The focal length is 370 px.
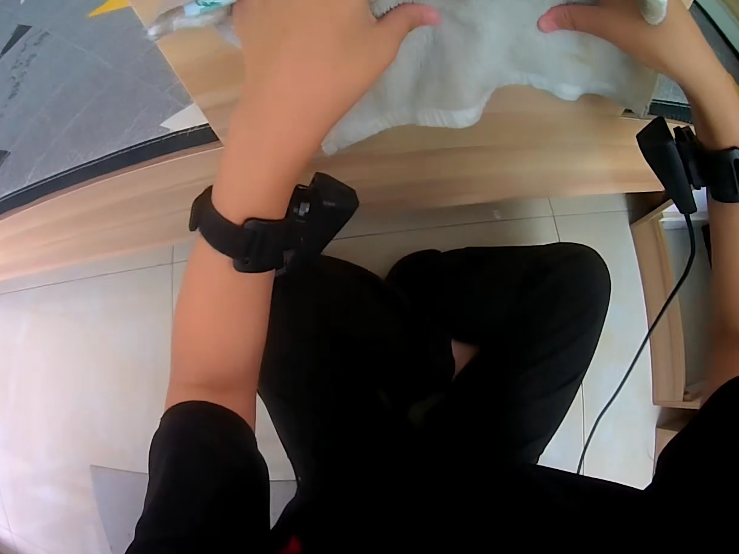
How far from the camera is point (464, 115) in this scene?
242 millimetres

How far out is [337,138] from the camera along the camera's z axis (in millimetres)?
295

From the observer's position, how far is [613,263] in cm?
65.3

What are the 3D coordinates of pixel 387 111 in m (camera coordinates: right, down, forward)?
(0.017, -0.132, 0.277)

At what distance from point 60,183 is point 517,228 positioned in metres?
0.726

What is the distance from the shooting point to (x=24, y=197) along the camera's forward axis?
28.1 cm

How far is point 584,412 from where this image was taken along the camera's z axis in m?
0.605

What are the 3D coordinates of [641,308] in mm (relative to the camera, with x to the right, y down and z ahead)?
(592, 66, 639)

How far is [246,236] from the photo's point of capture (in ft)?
0.638

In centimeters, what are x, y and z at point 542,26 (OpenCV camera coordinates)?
(12.5, -16.9, 19.0)

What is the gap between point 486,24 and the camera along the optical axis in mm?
181

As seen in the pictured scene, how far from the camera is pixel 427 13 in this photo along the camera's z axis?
0.587 ft

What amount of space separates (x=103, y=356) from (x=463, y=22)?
887 millimetres

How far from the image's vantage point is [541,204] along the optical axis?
2.264 feet
